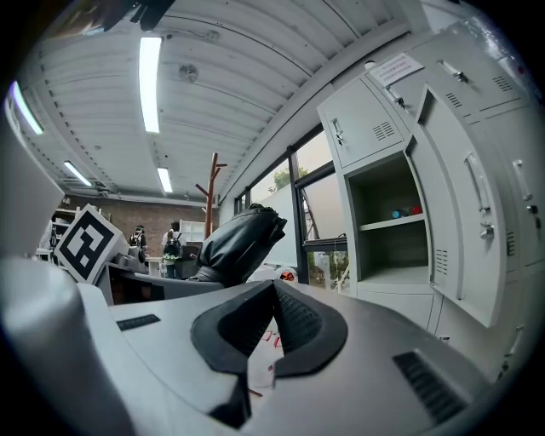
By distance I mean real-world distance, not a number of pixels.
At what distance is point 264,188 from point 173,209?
10.793ft

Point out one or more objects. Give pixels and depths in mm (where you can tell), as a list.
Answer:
- door (459, 212)
- open locker (393, 274)
- umbrella (240, 243): 168 mm

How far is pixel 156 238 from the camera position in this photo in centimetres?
316.1

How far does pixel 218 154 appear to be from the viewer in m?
2.28

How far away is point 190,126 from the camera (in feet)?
5.03

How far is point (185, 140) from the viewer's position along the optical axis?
70.12 inches

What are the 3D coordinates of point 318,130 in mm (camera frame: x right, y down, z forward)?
(591, -1168, 1503)

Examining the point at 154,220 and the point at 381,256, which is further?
the point at 154,220

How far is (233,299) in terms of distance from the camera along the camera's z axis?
0.244 ft

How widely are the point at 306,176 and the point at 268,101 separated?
114.7 centimetres

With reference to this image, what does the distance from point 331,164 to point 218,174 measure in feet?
8.80

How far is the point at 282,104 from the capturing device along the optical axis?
142.4cm

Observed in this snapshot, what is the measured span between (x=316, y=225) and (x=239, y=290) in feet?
5.05

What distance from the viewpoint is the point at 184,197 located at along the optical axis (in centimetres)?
366.3

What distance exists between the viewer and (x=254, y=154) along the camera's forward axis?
2.17 meters

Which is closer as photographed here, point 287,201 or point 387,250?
point 387,250

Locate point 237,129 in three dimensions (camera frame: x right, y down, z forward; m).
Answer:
(-0.591, -1.401, 1.775)

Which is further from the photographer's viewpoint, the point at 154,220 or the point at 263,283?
the point at 154,220
